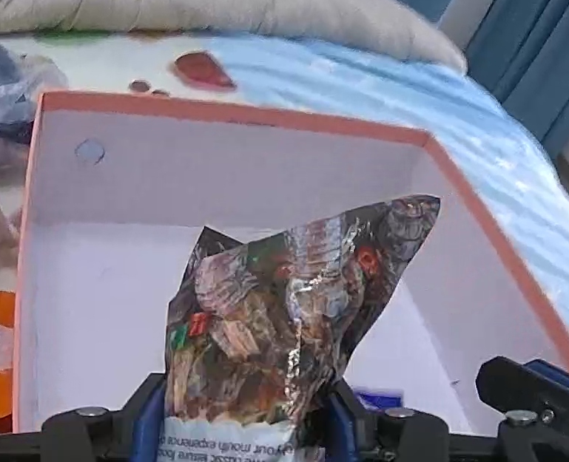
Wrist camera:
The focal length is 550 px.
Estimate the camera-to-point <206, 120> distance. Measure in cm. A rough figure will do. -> 37 cm
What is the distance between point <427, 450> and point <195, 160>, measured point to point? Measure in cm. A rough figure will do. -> 33 cm
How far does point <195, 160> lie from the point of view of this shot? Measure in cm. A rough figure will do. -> 39 cm
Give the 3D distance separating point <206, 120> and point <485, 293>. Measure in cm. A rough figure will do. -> 23 cm
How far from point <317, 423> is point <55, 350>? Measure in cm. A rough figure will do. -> 25 cm
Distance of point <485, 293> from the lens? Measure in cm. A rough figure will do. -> 37 cm
